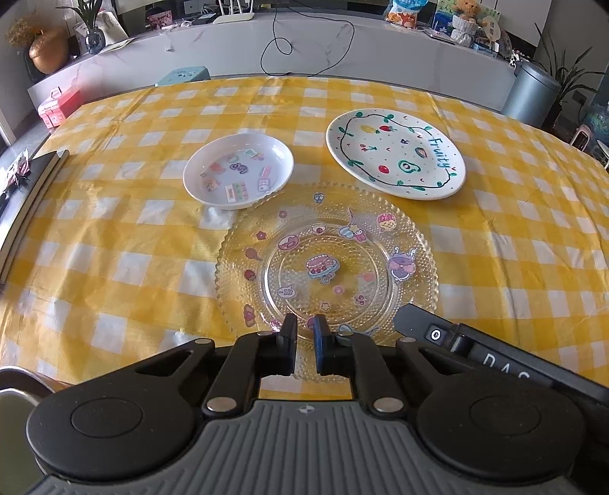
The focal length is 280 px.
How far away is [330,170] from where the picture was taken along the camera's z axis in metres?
0.241

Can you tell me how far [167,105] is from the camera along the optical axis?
312 millimetres

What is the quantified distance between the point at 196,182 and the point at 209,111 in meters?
0.136

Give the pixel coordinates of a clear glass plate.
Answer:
[327, 267]

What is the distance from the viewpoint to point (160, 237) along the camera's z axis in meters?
0.200

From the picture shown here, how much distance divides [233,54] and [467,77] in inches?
45.10

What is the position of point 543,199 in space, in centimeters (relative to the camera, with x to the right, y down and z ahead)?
(28.3, -6.5, 24.4)

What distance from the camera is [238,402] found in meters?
0.061

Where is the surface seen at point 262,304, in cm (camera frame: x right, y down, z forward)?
(-2.7, 3.1, 17.5)

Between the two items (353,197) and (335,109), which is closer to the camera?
(353,197)

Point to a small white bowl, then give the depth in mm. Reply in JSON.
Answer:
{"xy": [238, 177], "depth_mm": 229}

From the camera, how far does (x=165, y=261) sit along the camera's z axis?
0.189 meters

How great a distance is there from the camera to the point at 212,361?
87 millimetres

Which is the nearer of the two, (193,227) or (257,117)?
(193,227)

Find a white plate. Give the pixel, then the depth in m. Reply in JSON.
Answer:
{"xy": [396, 154], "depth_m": 0.249}

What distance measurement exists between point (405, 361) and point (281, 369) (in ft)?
0.147

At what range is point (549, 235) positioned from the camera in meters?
0.216

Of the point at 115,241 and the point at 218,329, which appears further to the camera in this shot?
the point at 115,241

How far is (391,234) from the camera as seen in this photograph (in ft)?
0.646

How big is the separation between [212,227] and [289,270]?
0.229 ft
